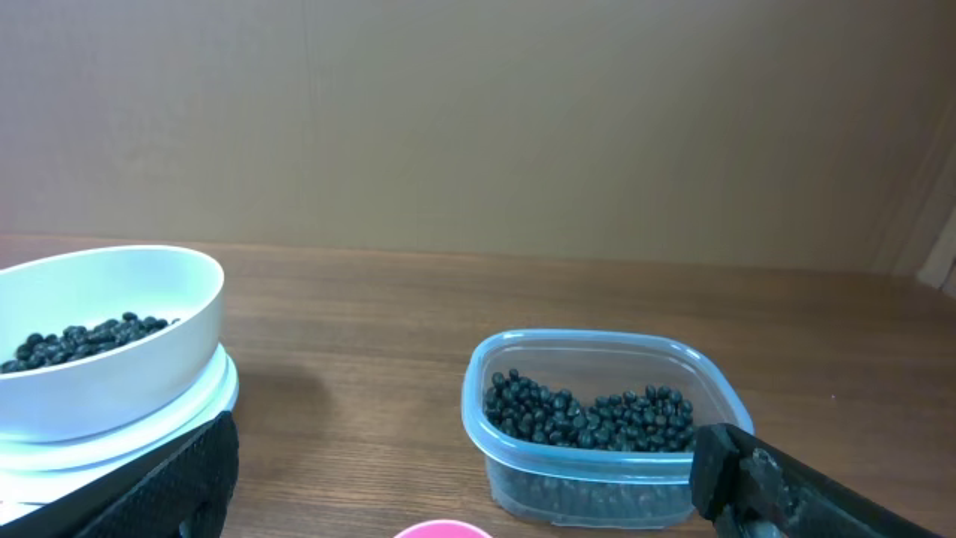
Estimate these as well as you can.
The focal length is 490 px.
1. Determine if the end effector, advanced 6 cm along its pointing direction, would still be short of the white bowl near (x=67, y=401). Reply YES or NO.
YES
2. Left or right: where is the white bowl near (x=67, y=401) relative to the jaws?
left
